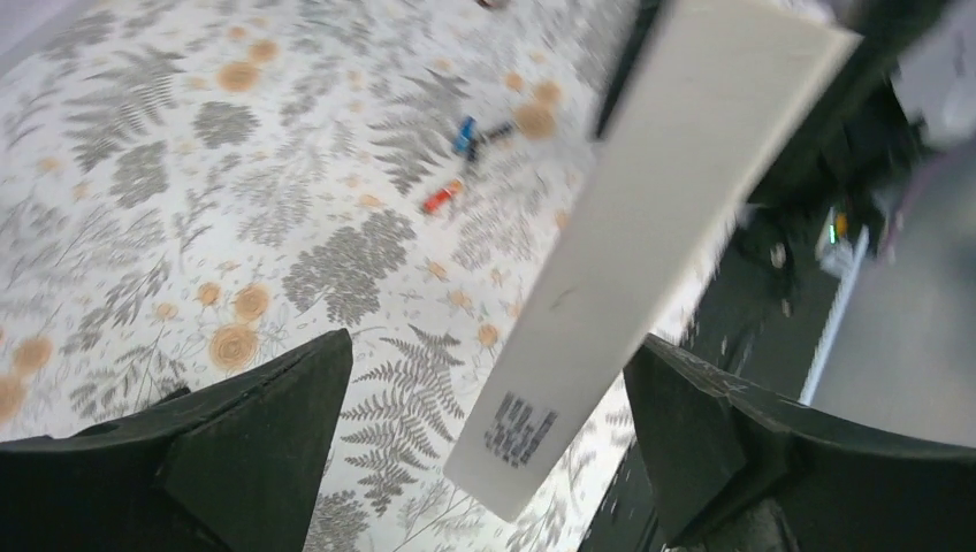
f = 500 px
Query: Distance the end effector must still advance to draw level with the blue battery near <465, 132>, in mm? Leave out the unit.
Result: 364
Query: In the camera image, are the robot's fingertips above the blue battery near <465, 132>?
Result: no
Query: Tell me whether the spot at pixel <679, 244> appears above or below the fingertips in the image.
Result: above
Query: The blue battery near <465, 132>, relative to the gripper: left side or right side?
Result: left
